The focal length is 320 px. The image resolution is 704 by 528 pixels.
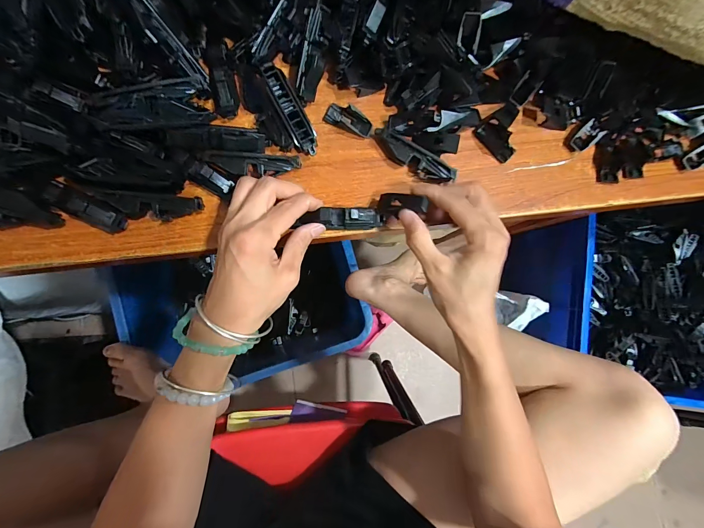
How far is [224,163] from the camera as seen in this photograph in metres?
0.259

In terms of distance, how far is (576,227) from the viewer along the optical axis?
2.150 feet

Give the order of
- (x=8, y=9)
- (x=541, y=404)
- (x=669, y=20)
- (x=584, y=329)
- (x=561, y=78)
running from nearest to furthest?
(x=8, y=9) < (x=669, y=20) < (x=561, y=78) < (x=541, y=404) < (x=584, y=329)

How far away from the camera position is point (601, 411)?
1.047 ft

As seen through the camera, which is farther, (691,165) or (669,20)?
(691,165)

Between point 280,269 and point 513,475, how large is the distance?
25.5 cm

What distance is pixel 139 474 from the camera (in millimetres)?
222

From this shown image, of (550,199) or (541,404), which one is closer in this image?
(550,199)

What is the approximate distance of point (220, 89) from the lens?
0.258 meters

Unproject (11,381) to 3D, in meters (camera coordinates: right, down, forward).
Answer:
(-0.463, 0.160, 0.430)

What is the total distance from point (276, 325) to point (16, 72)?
1.908 feet

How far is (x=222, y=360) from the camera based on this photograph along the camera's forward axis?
9.38 inches

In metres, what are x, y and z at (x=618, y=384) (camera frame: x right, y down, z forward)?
(0.267, 0.121, 0.317)

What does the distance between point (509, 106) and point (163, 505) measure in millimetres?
431

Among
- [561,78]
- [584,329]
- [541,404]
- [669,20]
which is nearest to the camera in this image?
[669,20]

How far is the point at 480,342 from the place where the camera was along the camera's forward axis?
0.248 meters

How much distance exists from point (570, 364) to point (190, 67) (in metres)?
0.454

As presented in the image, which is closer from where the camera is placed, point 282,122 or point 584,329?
point 282,122

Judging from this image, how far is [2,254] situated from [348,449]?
406 millimetres

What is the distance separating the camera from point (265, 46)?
263 mm

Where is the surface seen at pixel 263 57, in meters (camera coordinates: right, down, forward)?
(-0.075, -0.174, 0.266)

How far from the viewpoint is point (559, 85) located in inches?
11.59

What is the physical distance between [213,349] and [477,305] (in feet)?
0.638
